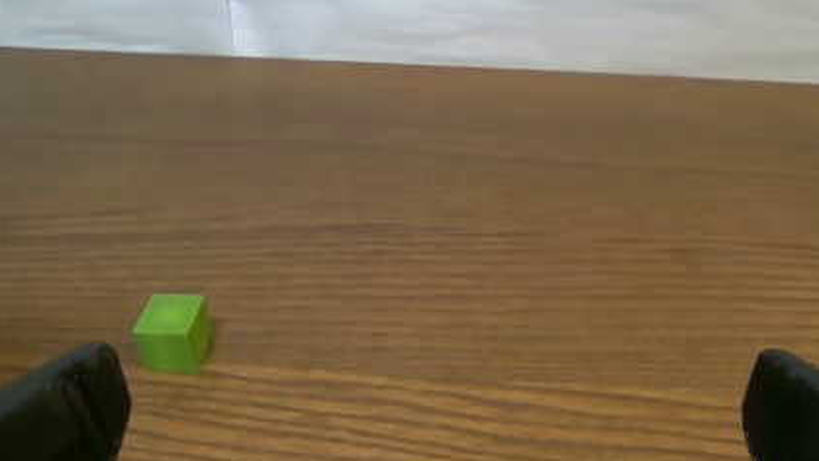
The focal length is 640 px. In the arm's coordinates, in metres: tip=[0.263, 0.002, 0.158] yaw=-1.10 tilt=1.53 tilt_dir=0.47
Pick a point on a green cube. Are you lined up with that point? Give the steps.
Green cube: pixel (175, 328)
Going straight down, the gripper lands: below the image
Gap right in the image ~ -0.120 m
Gap up in the image ~ 0.150 m
Image right, in the arm's axes = (cos(yaw), sin(yaw)) = (cos(-1.10), sin(-1.10)) = (0.454, -0.891)
Image up, in the arm's axes = (-sin(yaw), cos(yaw)) = (0.891, 0.454)
Move = gap right * image right + gap up * image up = -0.120 * (0.454, -0.891) + 0.150 * (0.891, 0.454) = (0.079, 0.175) m
Target = tip + move = (0.263, 0.002) + (0.079, 0.175) = (0.342, 0.177) m
Distance to move = sqrt(0.079**2 + 0.175**2) = 0.192 m
Lined up (within 0.02 m)? 0.192 >= 0.02, so no
